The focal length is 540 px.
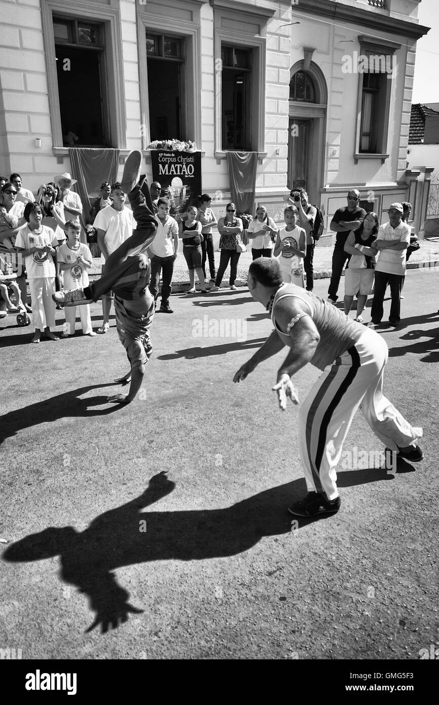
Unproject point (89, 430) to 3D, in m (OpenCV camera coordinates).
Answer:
(-1.27, 0.76, 5.25)

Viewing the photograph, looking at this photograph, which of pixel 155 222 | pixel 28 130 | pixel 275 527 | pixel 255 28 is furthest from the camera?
pixel 255 28

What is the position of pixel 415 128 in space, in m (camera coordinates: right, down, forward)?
(11.96, -13.62, 32.78)

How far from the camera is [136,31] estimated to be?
1374 centimetres

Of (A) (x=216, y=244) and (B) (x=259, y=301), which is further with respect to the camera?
(A) (x=216, y=244)

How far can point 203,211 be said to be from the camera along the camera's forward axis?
1231 cm

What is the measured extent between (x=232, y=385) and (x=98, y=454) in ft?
6.89

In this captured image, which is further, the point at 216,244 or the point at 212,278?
the point at 216,244

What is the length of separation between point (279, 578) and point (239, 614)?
387 millimetres

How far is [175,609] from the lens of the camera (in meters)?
3.06

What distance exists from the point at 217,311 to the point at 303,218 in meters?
2.40

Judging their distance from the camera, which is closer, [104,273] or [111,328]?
[104,273]

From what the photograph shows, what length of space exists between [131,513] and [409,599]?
1.95 meters

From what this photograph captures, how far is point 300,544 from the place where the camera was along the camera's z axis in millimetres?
3611

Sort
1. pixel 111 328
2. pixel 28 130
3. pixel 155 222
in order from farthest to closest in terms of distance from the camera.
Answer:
pixel 28 130 > pixel 111 328 > pixel 155 222

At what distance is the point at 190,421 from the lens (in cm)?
542

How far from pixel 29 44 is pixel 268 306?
1164cm

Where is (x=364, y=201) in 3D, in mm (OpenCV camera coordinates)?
(5606, -5842, 20859)

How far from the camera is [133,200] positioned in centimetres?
539

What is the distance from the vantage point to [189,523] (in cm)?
383

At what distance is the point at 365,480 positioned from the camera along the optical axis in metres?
4.41

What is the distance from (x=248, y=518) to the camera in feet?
12.8

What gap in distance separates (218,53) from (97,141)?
14.6 feet
